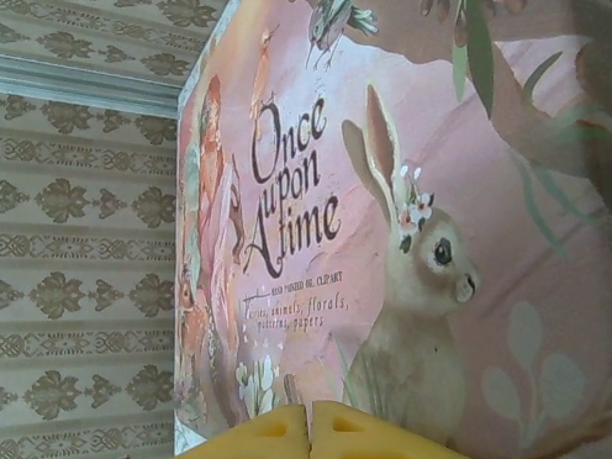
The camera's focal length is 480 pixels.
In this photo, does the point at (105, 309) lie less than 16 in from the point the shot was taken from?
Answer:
No.
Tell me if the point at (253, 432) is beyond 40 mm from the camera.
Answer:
Yes.
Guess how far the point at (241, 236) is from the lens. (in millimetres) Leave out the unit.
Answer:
194
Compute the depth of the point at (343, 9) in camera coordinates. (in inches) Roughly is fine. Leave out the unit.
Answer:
5
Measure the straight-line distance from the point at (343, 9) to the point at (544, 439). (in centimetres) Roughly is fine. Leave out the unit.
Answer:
11
